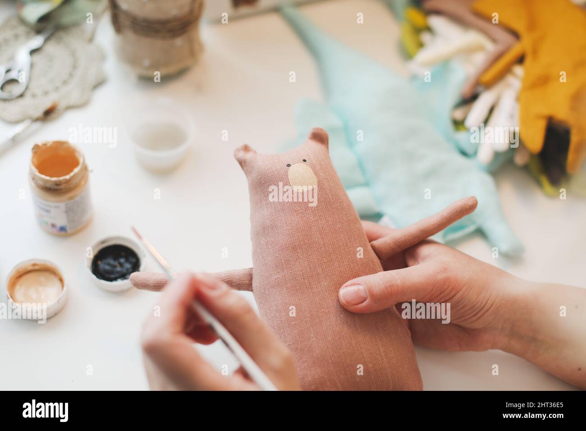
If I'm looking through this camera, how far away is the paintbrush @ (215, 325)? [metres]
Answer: around 0.460 m
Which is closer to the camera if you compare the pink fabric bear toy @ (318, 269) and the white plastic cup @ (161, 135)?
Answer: the pink fabric bear toy
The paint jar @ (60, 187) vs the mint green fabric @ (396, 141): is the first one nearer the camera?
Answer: yes
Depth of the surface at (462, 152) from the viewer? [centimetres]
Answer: around 73.9 cm
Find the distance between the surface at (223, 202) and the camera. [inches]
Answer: around 27.1 in
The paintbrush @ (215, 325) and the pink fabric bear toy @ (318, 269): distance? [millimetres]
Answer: around 102 mm
